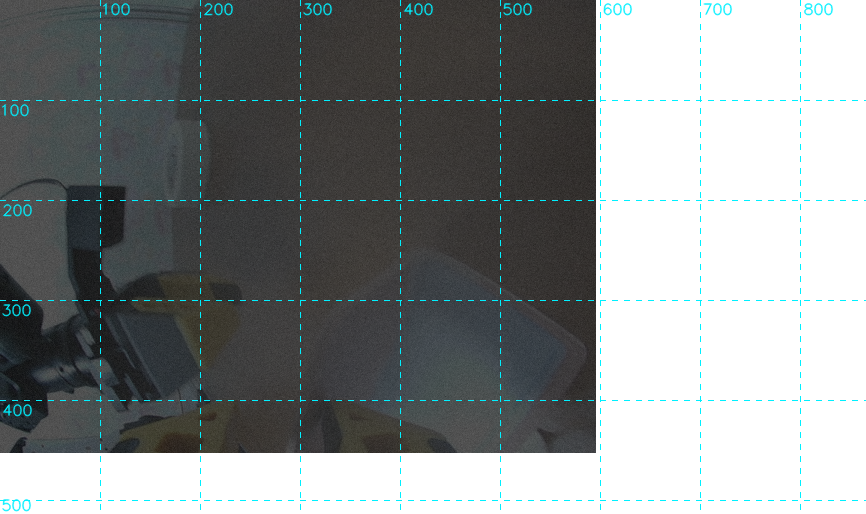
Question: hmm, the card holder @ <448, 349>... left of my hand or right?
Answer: right

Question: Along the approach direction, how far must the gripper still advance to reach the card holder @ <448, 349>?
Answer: about 1.1 in

